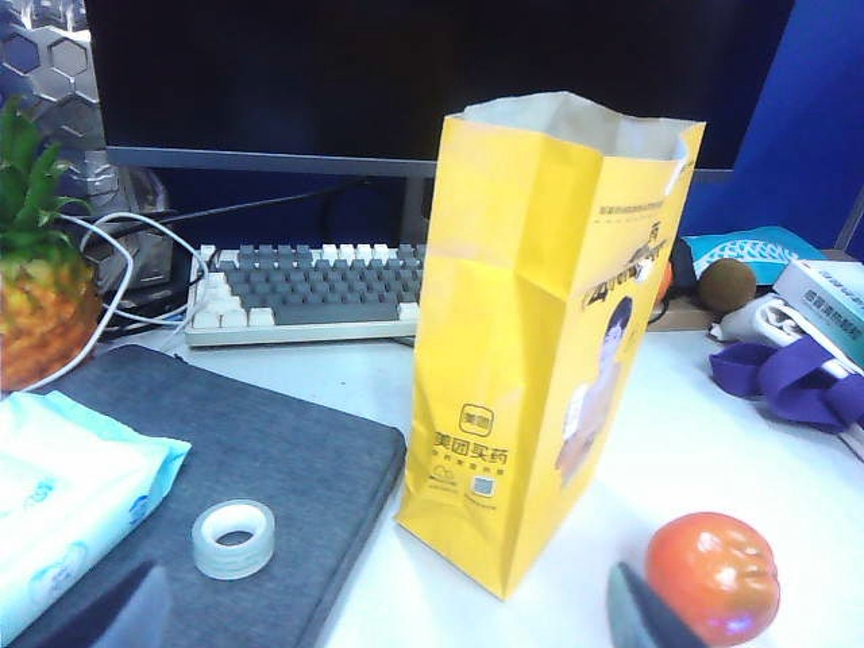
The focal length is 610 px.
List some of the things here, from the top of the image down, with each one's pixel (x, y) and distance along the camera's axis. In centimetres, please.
- black computer monitor: [336, 87]; 51.7 cm
- yellow paper bag: [555, 216]; 28.6 cm
- blue plastic package: [768, 250]; 78.6 cm
- computer keyboard: [262, 293]; 61.0 cm
- pineapple: [50, 303]; 46.8 cm
- purple strap: [791, 380]; 57.4 cm
- dark gray laptop sleeve: [327, 475]; 43.7 cm
- wet wipes pack: [76, 479]; 35.9 cm
- white tape roll: [216, 560]; 35.7 cm
- red tomato: [716, 571]; 35.0 cm

